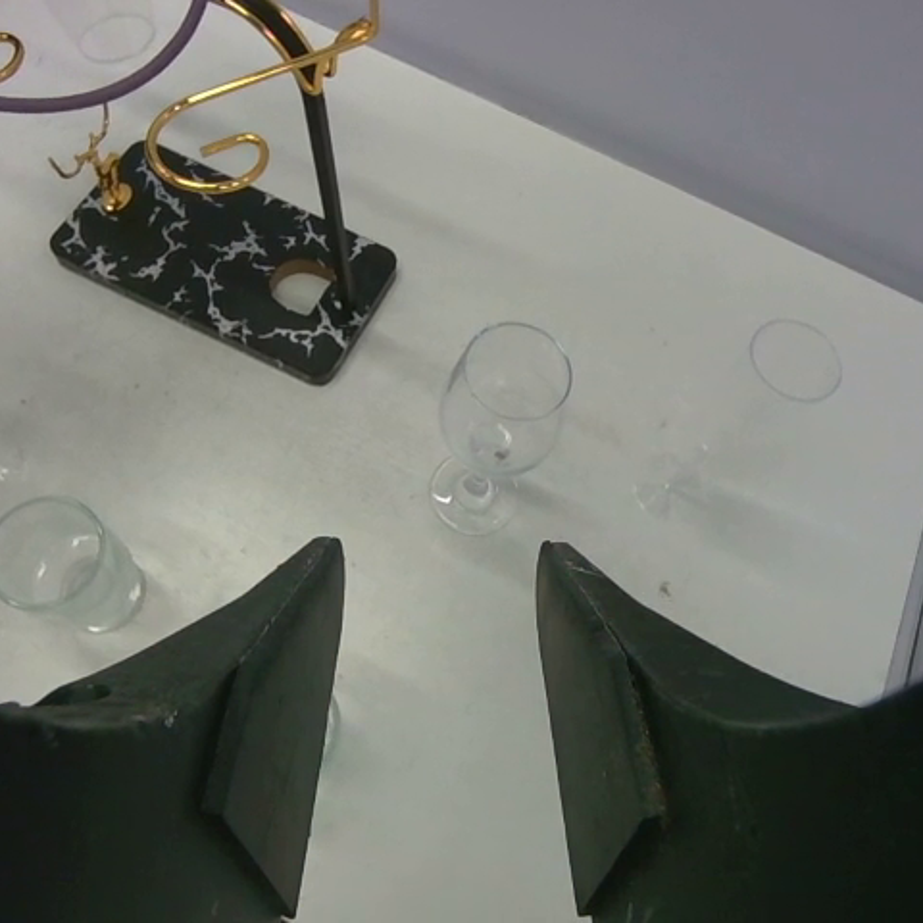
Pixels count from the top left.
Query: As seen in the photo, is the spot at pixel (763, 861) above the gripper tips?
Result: No
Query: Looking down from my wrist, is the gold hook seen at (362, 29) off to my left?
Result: Yes
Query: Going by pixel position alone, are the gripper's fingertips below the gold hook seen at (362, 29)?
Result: Yes
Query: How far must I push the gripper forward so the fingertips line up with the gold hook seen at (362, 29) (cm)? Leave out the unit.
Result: 32.0
